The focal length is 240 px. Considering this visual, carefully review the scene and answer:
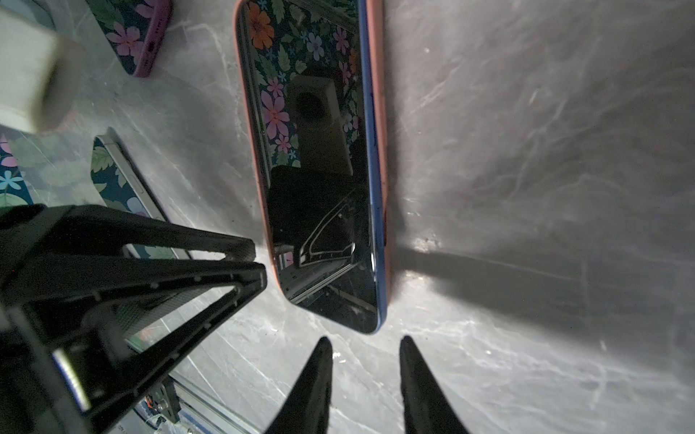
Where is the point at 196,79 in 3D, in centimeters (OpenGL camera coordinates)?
(-10.4, 7.7, -15.3)

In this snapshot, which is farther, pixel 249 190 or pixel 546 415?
pixel 249 190

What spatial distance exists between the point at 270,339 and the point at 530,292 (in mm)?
181

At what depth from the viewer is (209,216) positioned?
0.19 m

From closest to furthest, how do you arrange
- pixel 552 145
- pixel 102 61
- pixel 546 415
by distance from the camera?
pixel 552 145, pixel 546 415, pixel 102 61

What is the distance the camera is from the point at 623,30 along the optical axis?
6.9 cm

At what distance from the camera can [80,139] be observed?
0.26 metres

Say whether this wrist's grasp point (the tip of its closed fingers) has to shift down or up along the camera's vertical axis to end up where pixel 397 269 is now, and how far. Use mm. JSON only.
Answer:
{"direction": "up", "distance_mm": 23}

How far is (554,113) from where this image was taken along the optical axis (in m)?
0.08

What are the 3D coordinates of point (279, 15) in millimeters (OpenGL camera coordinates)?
(-35, 77, -103)

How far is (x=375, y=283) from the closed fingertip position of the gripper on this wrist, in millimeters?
26

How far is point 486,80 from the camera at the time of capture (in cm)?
8.6

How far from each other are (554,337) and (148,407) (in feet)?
1.72

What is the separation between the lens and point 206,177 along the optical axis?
175 millimetres

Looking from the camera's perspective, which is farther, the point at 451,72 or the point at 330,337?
the point at 330,337

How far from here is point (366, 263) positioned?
0.361ft

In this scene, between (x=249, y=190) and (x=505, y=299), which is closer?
(x=505, y=299)

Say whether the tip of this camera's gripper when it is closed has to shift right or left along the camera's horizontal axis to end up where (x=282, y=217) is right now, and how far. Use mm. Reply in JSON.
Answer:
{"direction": "left", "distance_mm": 39}

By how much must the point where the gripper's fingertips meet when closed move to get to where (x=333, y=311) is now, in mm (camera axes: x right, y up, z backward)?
(-13, 2, -31)

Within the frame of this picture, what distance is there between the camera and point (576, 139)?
79 millimetres

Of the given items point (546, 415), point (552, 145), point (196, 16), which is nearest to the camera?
point (552, 145)

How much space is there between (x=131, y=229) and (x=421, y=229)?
0.459 ft

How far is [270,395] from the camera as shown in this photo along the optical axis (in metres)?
0.22

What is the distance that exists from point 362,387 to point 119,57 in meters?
0.27

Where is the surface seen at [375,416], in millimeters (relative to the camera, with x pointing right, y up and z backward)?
(9, -125, -158)

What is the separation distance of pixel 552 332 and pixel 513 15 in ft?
0.36

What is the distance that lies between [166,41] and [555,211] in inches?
9.06
